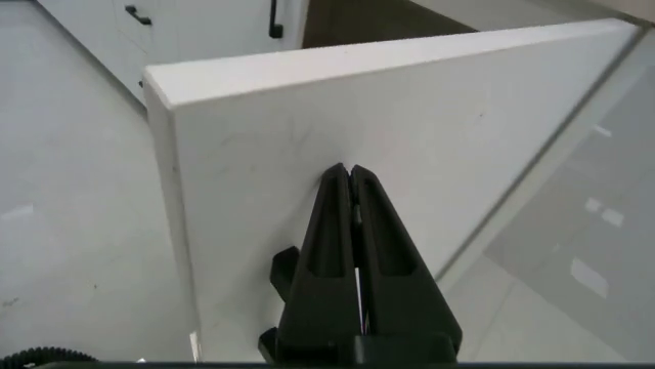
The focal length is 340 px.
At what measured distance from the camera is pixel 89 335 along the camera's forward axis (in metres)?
0.683
